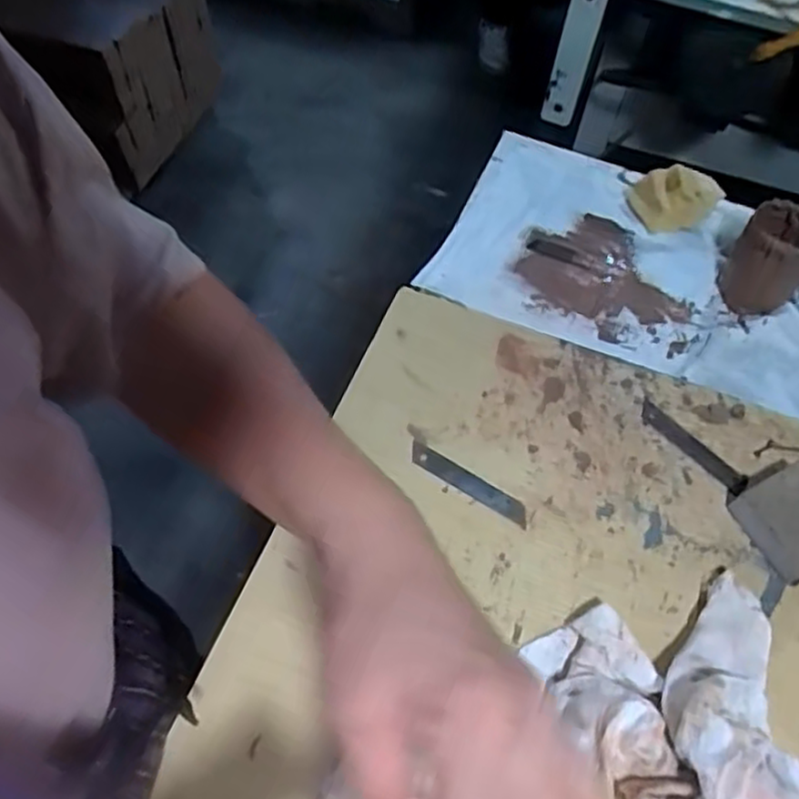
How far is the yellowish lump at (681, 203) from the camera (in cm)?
69.3
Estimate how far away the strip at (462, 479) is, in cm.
52.2
